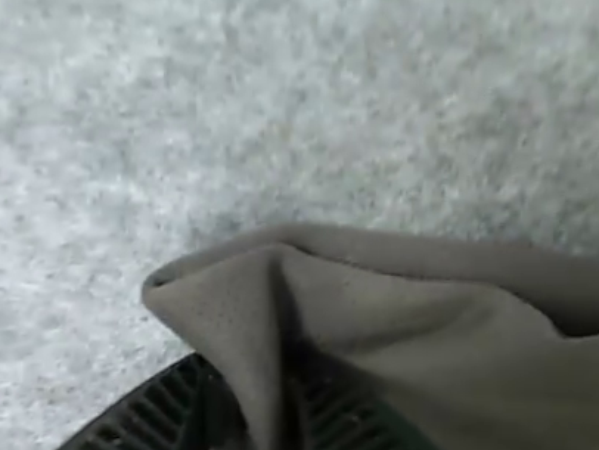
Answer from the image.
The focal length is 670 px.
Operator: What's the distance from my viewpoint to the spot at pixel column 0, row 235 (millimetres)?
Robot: roughly 111 mm
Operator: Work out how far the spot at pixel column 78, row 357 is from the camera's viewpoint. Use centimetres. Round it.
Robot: roughly 12 cm
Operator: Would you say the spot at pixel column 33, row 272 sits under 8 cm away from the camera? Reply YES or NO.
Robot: NO
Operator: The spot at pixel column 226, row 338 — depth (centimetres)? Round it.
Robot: roughly 11 cm
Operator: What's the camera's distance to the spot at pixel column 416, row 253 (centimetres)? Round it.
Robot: roughly 11 cm
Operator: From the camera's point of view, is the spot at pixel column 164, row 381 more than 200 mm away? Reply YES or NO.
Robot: NO
